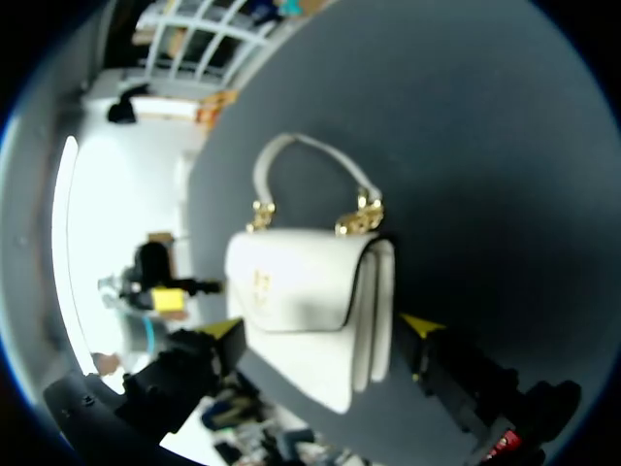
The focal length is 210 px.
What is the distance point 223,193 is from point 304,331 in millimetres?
361

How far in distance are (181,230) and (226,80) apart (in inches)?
97.25

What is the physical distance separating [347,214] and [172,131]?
3161mm

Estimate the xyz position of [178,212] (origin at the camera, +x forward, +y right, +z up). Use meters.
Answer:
(2.141, -1.775, 0.367)

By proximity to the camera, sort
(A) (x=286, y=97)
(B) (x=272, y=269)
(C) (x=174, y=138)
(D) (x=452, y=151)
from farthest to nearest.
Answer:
(C) (x=174, y=138), (A) (x=286, y=97), (B) (x=272, y=269), (D) (x=452, y=151)

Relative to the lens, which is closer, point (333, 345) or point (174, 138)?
point (333, 345)

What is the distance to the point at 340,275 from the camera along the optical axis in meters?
0.12

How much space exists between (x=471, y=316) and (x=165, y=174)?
3064 mm

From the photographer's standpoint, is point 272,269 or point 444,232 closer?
point 444,232

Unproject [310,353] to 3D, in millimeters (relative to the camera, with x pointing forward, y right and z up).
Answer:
(139, -7, -84)

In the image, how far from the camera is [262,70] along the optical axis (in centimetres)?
28.1

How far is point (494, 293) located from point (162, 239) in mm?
2259

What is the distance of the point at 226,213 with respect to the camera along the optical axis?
38.5 cm

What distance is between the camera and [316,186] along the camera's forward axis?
201 mm

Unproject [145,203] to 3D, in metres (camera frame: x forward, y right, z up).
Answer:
(1.900, -2.214, 0.483)

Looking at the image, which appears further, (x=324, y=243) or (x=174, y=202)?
(x=174, y=202)

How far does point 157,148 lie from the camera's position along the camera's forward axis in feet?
6.29

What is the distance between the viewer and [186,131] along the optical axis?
7.256 ft

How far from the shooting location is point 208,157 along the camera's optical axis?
1.628 ft

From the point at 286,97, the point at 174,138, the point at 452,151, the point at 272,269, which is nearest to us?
the point at 452,151

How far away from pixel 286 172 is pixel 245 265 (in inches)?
4.63

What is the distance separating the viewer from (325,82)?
0.18m

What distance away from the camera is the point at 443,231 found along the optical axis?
4.73 inches
